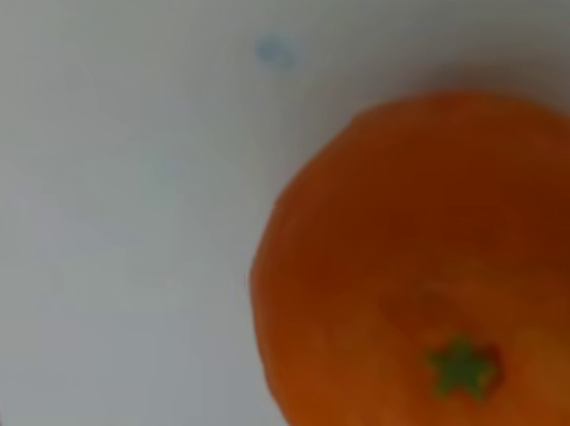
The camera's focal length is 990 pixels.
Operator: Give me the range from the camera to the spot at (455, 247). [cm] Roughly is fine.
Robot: 14 centimeters
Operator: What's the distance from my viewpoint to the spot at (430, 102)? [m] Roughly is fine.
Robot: 0.17 meters
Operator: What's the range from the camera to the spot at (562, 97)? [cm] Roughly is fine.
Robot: 18 centimeters
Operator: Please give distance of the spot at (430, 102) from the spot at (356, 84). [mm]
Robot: 23 millimeters
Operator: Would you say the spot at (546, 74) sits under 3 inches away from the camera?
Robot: no
